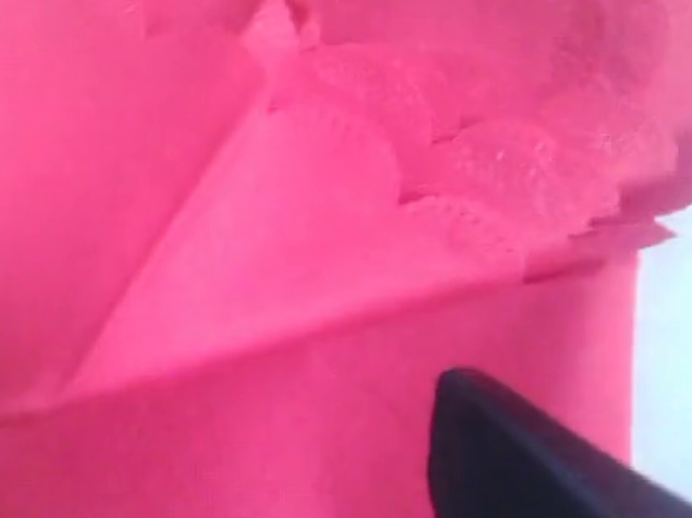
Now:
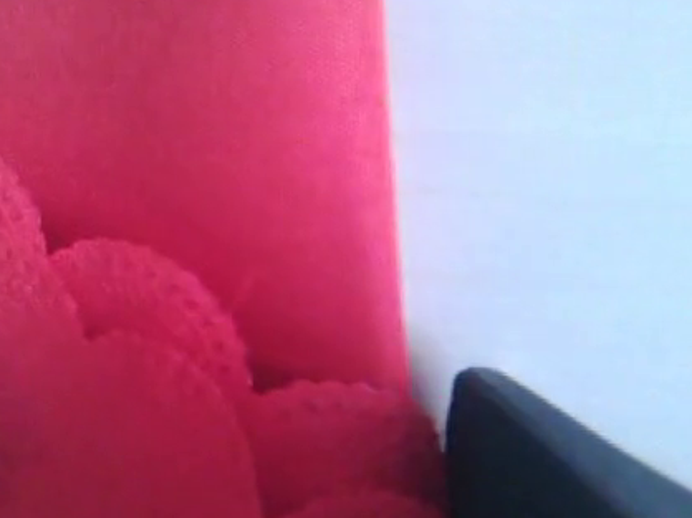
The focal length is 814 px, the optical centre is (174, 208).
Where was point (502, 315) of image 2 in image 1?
out of view
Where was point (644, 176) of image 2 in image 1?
out of view
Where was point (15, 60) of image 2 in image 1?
out of view
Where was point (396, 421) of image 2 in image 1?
on the gripper
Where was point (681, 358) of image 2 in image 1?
out of view
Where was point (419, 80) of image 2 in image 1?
out of view
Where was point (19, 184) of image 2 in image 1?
out of view
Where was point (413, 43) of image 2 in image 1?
out of view
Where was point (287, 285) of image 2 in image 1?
out of view
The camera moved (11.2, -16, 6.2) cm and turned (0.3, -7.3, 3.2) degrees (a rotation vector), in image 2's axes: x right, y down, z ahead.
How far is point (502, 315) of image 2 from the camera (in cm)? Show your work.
Match in image 1: out of view, so can't triangulate
Depth by eye ~ 12.5 cm
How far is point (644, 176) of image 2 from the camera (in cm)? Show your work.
Match in image 1: out of view, so can't triangulate
Depth by eye ~ 11.8 cm
